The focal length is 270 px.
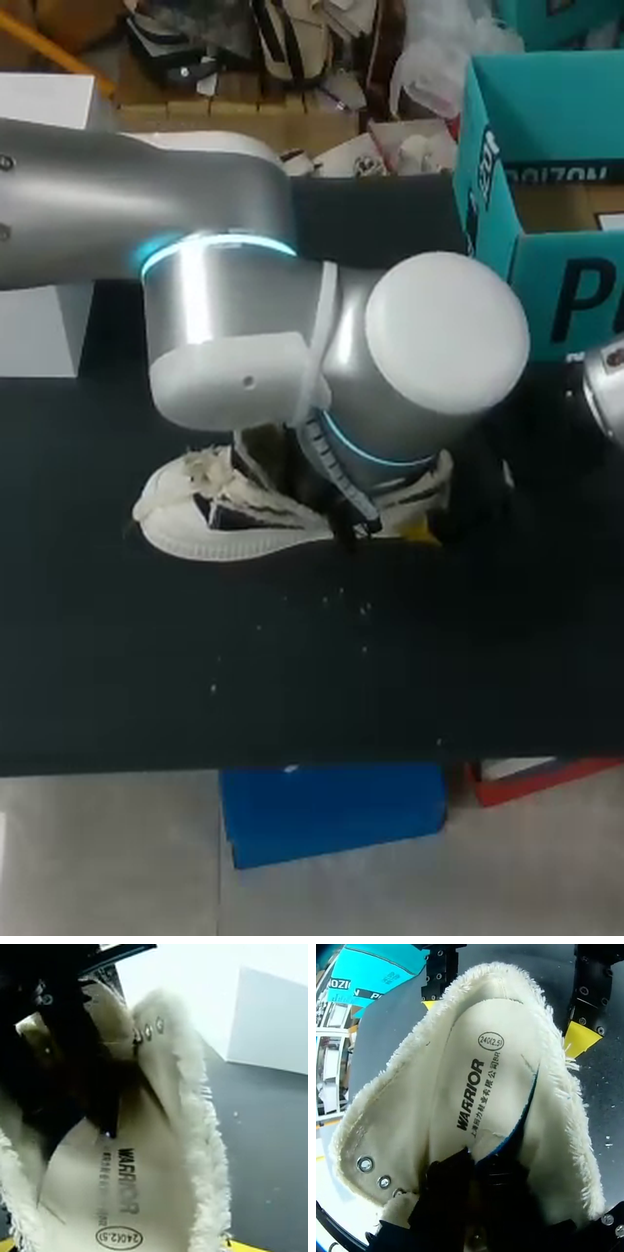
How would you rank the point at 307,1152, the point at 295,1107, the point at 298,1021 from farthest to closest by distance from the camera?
1. the point at 298,1021
2. the point at 295,1107
3. the point at 307,1152

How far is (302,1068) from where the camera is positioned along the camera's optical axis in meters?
0.400

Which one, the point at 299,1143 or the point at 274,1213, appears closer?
the point at 274,1213

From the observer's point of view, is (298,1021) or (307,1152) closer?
(307,1152)

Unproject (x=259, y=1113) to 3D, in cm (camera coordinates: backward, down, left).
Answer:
(-25.2, 1.1, -10.2)

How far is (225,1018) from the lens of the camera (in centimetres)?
39.0

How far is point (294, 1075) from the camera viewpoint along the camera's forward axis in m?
0.386

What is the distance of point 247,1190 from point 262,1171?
0.026 metres

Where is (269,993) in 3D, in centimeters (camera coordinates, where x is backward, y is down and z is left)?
(-34.6, -15.3, -16.5)

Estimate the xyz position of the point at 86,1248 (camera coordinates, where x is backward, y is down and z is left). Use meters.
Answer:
(-0.082, 0.052, 0.023)

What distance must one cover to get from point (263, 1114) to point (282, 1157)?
67 mm

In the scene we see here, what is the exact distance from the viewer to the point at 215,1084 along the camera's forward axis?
0.302m

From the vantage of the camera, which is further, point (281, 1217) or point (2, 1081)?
point (281, 1217)

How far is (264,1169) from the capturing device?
175 millimetres

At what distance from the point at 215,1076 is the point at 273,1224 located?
0.711 ft

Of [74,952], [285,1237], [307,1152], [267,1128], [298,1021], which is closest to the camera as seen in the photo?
[74,952]

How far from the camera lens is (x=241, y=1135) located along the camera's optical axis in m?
0.212

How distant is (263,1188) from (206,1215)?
0.102 m

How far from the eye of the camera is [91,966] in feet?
0.354

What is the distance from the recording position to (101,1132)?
0.132m

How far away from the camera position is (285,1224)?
0.132m

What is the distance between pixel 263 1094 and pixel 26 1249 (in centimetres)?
28.5

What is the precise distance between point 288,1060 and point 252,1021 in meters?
0.088
